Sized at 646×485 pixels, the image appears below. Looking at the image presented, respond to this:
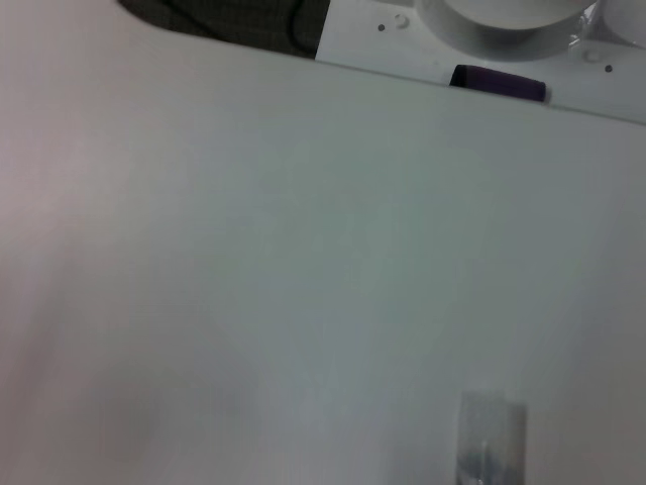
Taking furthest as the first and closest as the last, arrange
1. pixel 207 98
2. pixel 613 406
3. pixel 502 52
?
pixel 502 52, pixel 207 98, pixel 613 406

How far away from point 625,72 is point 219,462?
621 millimetres

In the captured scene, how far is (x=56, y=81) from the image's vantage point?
9.24 inches

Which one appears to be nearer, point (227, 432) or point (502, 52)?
point (227, 432)

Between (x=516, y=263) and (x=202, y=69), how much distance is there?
130 millimetres

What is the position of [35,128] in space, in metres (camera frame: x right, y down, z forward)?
(-0.106, -0.044, 0.234)

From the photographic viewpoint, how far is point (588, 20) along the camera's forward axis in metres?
0.647

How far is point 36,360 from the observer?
226 millimetres

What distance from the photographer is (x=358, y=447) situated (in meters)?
0.205

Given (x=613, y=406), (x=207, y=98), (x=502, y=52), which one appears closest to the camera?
(x=613, y=406)

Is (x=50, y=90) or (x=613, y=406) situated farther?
(x=50, y=90)

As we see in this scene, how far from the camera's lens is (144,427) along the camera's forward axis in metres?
0.218

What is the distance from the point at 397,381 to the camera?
0.672 feet

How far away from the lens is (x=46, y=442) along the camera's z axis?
223mm

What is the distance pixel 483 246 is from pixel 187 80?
0.121 meters

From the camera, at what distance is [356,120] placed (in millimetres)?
214

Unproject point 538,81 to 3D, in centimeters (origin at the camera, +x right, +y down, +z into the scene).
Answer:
(23.8, -17.6, 66.4)

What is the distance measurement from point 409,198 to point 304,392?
0.246 feet

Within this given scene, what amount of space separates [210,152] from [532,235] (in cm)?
11.5

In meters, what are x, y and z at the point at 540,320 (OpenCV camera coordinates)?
(0.072, 0.024, 0.199)

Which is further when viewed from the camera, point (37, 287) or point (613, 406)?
point (37, 287)

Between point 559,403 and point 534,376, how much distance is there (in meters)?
0.011

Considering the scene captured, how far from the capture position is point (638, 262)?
7.71 inches
